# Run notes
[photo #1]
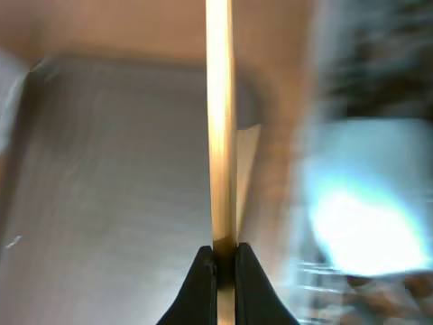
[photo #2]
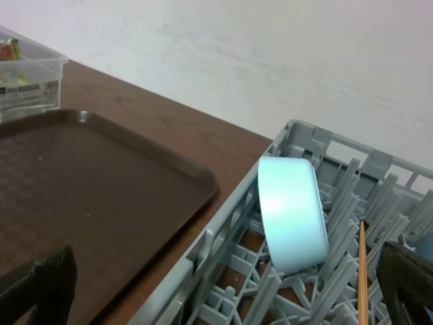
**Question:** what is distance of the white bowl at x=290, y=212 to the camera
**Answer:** 9.4 inches

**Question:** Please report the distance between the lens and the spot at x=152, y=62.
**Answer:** 26.3 inches

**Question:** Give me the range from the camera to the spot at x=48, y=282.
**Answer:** 3.1 inches

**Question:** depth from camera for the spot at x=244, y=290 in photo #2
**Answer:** 10.6 inches

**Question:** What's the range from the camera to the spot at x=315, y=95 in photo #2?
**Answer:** 21.9 inches

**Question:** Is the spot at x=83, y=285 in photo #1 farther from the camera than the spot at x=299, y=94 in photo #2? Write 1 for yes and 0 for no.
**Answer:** 0

